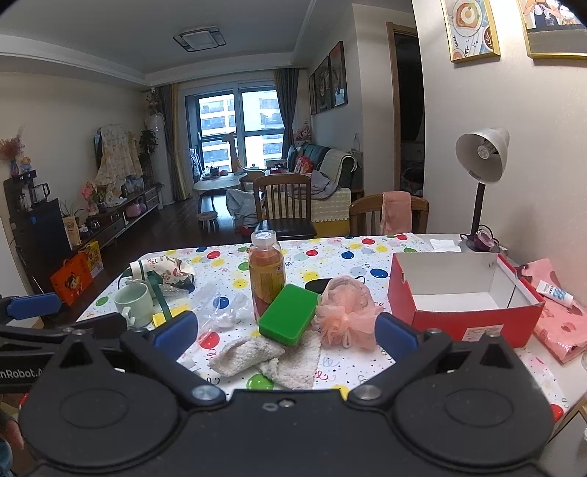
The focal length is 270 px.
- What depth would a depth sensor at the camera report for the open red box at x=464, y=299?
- roughly 54 cm
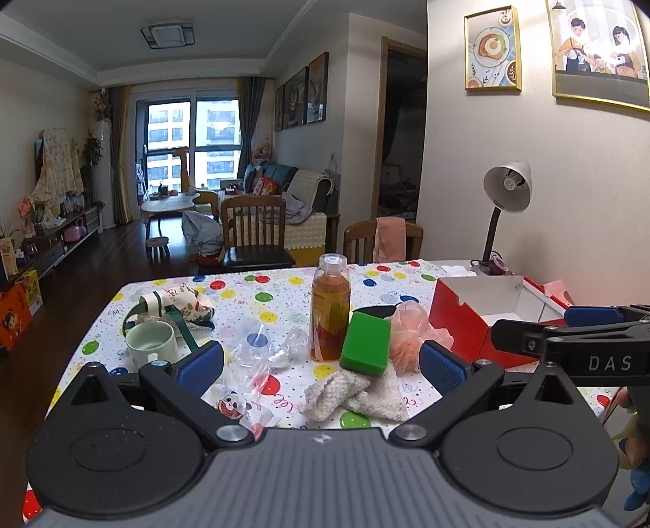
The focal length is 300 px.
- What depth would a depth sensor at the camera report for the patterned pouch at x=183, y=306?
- roughly 53 cm
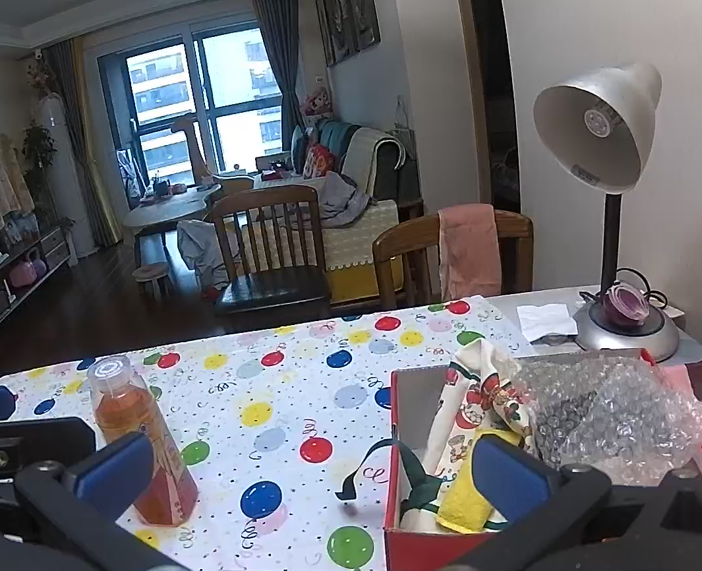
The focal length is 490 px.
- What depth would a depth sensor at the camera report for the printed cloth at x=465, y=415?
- roughly 43 cm
